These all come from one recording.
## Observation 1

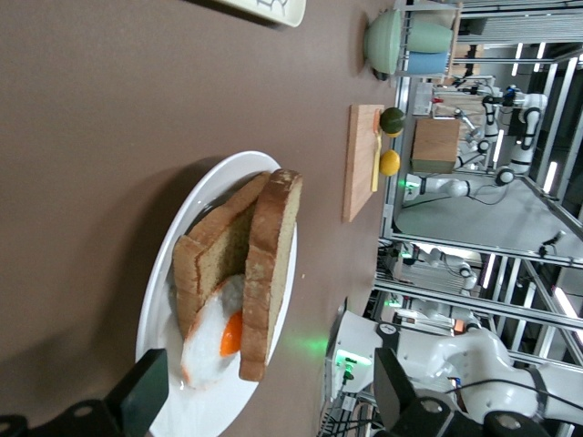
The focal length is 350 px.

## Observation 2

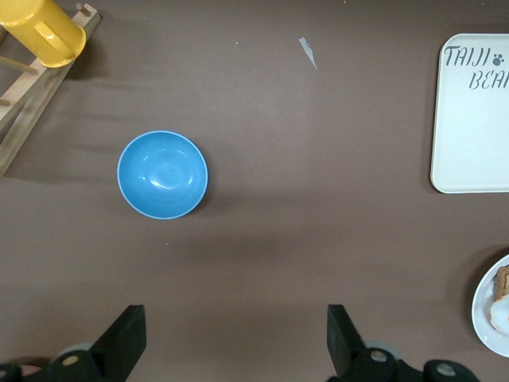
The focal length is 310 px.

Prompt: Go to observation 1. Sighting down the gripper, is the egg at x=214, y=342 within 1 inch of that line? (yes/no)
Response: no

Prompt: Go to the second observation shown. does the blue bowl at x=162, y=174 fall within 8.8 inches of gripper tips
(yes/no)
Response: no

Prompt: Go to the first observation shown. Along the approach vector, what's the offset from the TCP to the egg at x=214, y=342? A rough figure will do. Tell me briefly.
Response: 3 inches or so.

